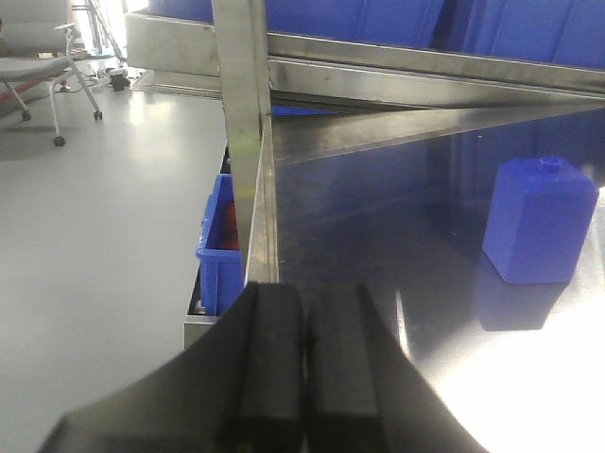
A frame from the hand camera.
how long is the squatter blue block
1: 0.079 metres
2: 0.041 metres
1
